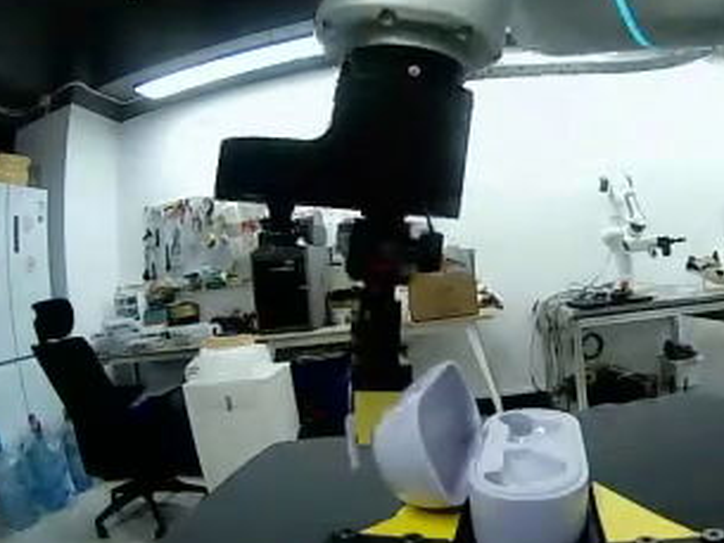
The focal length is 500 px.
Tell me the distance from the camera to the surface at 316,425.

2.70 metres

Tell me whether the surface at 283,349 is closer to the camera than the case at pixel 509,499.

no

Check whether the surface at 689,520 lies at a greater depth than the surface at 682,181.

no

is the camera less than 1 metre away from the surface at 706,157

no

